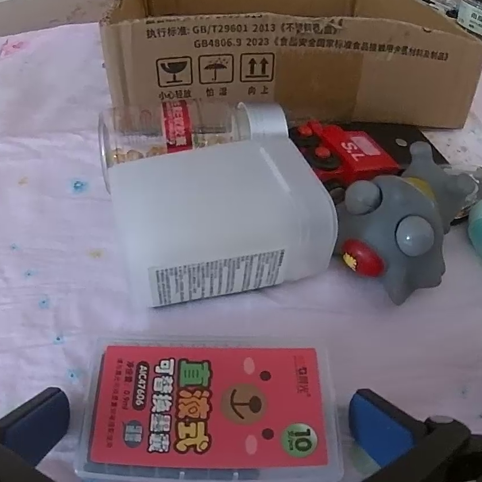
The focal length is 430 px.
Q: In the camera's view, which way would the grey toy seen at column 394, row 220 need to slide to line up with the red label seen at column 171, row 407: left or right?
A: left
Q: From the camera's view, to catch the grey toy seen at column 394, row 220 before it topples sideways into the red label seen at column 171, row 407, put the support on its right or left side?
A: left
